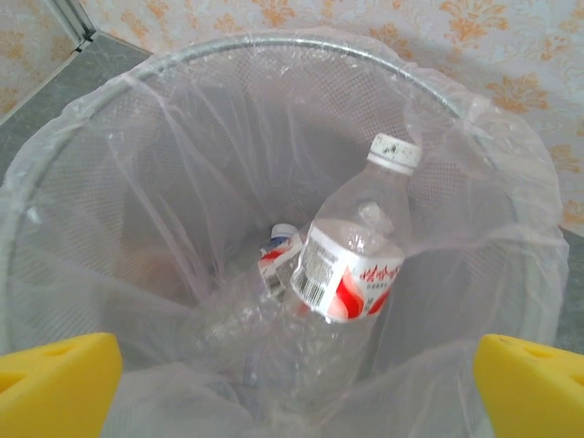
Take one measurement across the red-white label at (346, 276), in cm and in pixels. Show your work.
True size ≈ 6.6 cm
Endpoints: (300, 258), (389, 293)
Apparent size = √((389 - 300)² + (293 - 258)²) = 96 px
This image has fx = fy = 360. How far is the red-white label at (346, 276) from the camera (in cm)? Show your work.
Distance = focal length × true size / apparent size = 360 × 6.6 / 96 = 24.8 cm
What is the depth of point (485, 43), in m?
0.33
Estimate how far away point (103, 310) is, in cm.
22.1
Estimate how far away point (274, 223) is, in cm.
44.2
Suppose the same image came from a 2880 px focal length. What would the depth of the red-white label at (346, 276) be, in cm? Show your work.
Distance = focal length × true size / apparent size = 2880 × 6.6 / 96 = 198.0 cm
